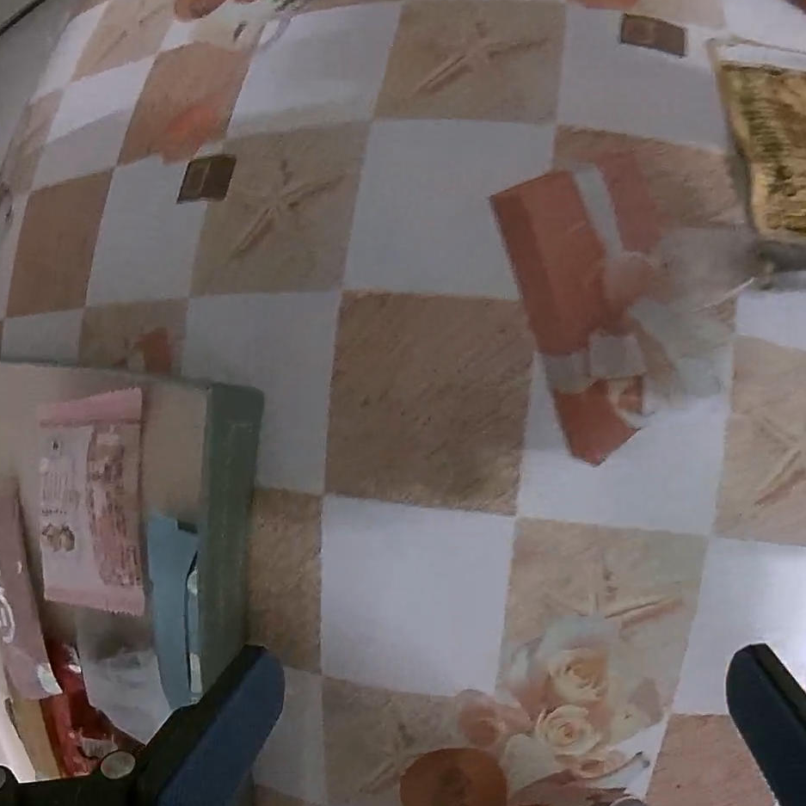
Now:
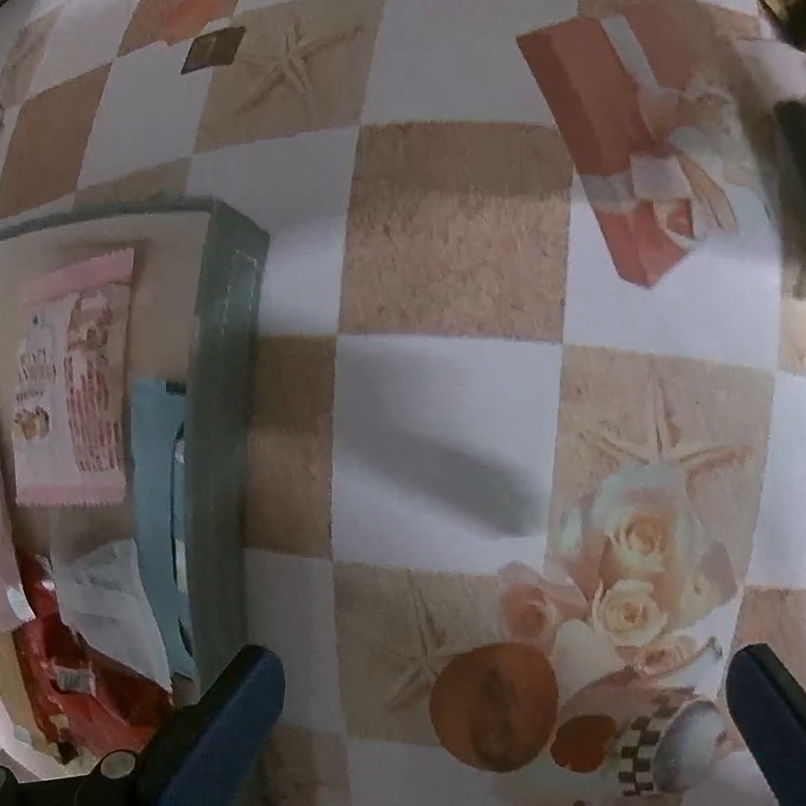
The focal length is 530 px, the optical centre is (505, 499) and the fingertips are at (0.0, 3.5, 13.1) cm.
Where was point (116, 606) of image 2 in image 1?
[139, 699]
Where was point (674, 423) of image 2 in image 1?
[611, 583]
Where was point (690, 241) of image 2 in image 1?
[639, 418]
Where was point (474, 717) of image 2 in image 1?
[437, 801]
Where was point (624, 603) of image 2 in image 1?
[564, 723]
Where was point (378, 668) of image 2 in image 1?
[357, 759]
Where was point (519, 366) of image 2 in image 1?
[478, 533]
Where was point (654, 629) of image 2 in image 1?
[589, 743]
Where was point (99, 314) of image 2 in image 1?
[114, 450]
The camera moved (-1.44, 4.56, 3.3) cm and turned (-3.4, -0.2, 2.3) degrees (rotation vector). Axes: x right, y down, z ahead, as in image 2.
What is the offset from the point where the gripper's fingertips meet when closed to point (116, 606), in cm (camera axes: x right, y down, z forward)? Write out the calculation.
Match in image 1: (139, 699)
Lens distortion: too large to triangulate
Depth by eye ≈ 18.2 cm
Right of the camera ≈ -16.9 cm
Down from the camera ≈ 4.7 cm
From the fingertips = (right, down, depth) - fingertips = (-16.9, 4.7, 18.2) - (0.0, 3.5, 13.1) = (-16.9, 1.2, 5.1) cm
Between the fingers? no
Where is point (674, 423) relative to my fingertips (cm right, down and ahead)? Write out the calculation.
Match in image 1: (611, 583)
Lens distortion: small
Without the rotation = (611, 583) rotated by (3.4, 0.2, -2.3) degrees = (615, 547)
Disparity in y = 547 - 423 = 124 px
Pixels from centre = 547 - 499 = 48 px
Depth = (focal length · move down - pixels from centre · move ahead) / disparity = (530 · 4.56 - 48 · 3.3) / 124 = (2416.8 - 158.4) / 124 = 2258.4 / 124 = 18.2 cm
Right of the camera ≈ 6.1 cm
Down from the camera ≈ -2.7 cm
From the fingertips = (right, down, depth) - fingertips = (6.1, -2.7, 18.2) - (0.0, 3.5, 13.1) = (6.1, -6.2, 5.1) cm
Between the fingers? no
